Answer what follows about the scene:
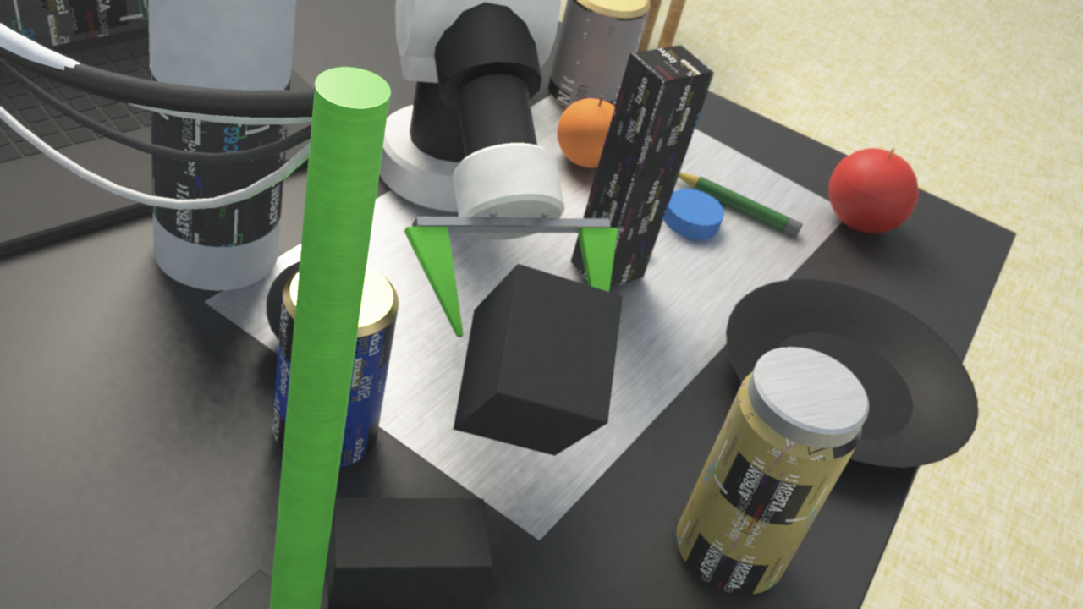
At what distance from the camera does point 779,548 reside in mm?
685

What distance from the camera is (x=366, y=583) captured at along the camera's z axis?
2.097 ft

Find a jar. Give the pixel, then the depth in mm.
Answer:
[771, 469], 641 mm

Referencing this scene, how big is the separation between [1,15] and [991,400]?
1805 mm

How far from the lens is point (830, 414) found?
630 mm

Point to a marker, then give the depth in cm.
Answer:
(743, 204), 101.9 cm

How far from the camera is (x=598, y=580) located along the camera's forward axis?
0.71 m

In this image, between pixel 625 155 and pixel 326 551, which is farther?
pixel 625 155

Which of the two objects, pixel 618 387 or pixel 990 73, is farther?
pixel 990 73

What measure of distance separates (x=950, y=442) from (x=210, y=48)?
1.856 feet

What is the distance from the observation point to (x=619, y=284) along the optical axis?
91.9 cm

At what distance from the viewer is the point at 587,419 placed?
0.65m

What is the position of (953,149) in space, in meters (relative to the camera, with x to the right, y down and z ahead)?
(1.001, -0.377, 2.832)

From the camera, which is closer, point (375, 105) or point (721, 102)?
point (375, 105)

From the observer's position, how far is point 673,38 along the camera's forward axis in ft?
7.72

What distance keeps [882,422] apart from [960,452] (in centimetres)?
128.4

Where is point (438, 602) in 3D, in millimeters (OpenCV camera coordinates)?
(-58, 169, 663)

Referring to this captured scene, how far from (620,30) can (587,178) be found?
13.8 centimetres

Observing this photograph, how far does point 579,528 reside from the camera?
733 millimetres
